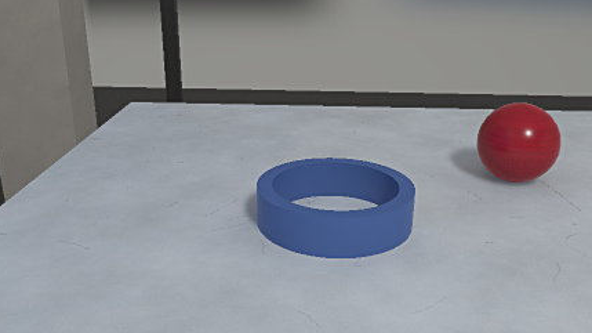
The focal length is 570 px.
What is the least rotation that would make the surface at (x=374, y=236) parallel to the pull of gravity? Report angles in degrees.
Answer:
approximately 0 deg
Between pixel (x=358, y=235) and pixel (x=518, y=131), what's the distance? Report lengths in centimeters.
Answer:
approximately 15.3 centimetres
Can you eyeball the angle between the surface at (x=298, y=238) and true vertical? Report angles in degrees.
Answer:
approximately 0 deg
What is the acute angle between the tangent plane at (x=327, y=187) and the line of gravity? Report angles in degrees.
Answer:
approximately 0 deg
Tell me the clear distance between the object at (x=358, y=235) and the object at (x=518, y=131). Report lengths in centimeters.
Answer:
approximately 7.8 centimetres
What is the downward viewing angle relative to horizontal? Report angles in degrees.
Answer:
approximately 20 deg
